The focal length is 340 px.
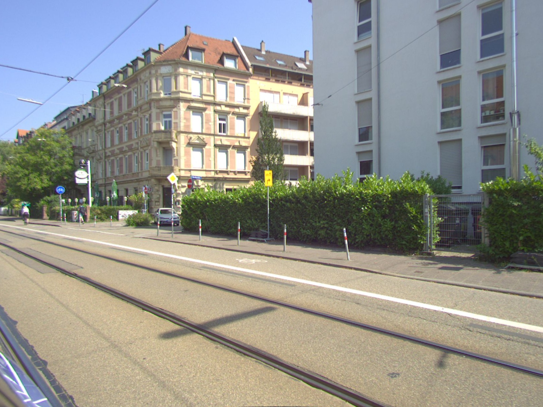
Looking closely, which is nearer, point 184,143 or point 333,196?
point 333,196

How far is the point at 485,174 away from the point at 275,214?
904cm

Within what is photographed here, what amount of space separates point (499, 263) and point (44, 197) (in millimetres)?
51967

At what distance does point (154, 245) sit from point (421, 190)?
11.2 m

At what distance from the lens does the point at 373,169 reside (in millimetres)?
17306

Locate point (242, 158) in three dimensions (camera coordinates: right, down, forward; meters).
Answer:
(-3.17, -4.80, 37.06)

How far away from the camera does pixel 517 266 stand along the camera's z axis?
7780 millimetres

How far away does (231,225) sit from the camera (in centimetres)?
1606

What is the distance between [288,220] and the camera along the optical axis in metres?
13.6

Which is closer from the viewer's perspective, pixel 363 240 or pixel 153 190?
pixel 363 240

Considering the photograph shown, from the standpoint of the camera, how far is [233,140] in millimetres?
36503

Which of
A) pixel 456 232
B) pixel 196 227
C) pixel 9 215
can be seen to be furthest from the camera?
pixel 9 215

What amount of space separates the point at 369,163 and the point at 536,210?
1265 centimetres

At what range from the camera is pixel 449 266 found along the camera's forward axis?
8516 mm

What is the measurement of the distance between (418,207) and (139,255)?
892 centimetres

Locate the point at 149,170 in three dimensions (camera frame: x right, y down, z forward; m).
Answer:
(-11.93, -3.16, 33.50)

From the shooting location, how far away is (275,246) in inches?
525

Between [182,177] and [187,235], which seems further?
[182,177]

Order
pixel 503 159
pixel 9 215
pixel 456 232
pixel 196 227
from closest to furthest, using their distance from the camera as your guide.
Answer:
pixel 456 232
pixel 503 159
pixel 196 227
pixel 9 215

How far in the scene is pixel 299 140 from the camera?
38413 millimetres

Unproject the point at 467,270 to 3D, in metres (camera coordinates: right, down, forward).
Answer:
(4.80, 1.60, 8.15)

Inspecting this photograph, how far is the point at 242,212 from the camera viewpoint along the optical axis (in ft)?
50.8

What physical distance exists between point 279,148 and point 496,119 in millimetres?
21395
